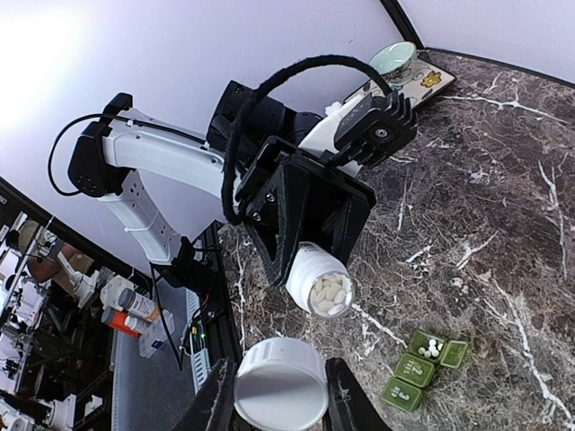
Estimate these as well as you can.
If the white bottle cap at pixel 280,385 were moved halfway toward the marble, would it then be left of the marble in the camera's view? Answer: Yes
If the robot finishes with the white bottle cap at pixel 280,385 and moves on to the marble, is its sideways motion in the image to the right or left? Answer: Right
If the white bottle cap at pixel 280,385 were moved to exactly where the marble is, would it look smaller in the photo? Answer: Yes
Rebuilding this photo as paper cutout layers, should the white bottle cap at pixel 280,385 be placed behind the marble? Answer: No
